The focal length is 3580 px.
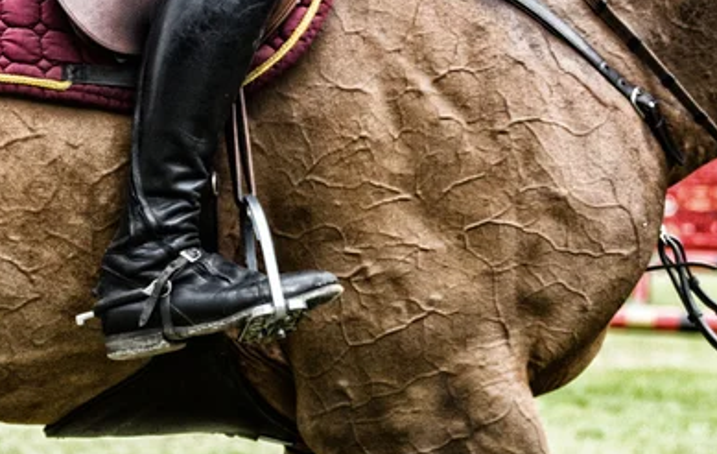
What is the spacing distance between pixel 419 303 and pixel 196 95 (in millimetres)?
651

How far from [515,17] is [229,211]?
27.0 inches

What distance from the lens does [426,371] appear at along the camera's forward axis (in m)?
6.98

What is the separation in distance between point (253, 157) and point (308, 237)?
19 centimetres

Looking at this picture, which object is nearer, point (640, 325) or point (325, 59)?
point (325, 59)

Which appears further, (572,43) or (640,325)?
(640,325)

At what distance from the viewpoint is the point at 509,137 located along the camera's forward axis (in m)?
6.99

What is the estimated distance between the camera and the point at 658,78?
7.37 m

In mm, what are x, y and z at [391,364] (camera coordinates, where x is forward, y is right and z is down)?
(6994, 65, 268)

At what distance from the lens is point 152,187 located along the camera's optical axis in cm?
667

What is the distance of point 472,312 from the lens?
22.9 feet

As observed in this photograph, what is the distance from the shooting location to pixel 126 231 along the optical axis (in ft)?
22.2

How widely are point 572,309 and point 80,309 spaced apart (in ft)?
3.20

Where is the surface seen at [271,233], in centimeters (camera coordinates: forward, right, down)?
(706, -17, 1)

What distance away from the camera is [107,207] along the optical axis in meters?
6.88

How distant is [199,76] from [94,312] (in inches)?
19.2

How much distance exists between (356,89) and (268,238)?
486mm

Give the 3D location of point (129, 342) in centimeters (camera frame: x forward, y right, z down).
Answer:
(668, -43, 22)

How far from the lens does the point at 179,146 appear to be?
6671mm

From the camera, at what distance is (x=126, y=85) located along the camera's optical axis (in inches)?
269
